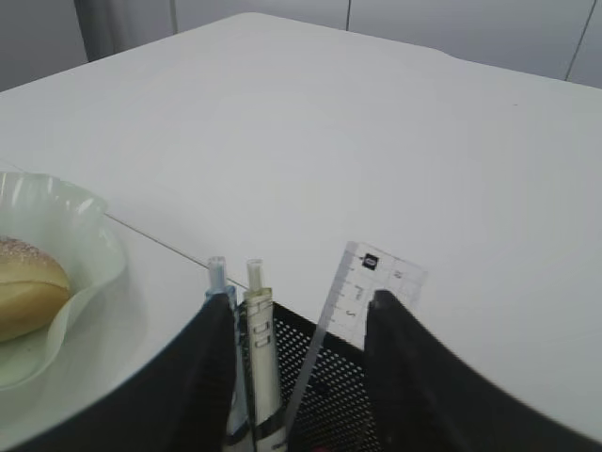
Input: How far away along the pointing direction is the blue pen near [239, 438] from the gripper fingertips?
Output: 1.4 centimeters.
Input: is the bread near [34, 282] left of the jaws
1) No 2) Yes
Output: 2
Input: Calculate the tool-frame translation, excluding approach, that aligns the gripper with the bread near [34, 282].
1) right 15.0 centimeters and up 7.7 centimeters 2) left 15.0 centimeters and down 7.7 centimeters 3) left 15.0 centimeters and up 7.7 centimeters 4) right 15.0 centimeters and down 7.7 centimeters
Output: 2
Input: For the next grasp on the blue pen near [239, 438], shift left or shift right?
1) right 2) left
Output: 2
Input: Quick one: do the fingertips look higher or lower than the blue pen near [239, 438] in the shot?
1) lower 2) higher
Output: 2
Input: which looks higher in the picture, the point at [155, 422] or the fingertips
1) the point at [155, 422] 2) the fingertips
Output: 2
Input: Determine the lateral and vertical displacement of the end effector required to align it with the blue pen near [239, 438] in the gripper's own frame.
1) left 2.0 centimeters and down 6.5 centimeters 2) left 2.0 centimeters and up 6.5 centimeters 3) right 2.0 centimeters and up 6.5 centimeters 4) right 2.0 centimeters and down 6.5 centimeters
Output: 1
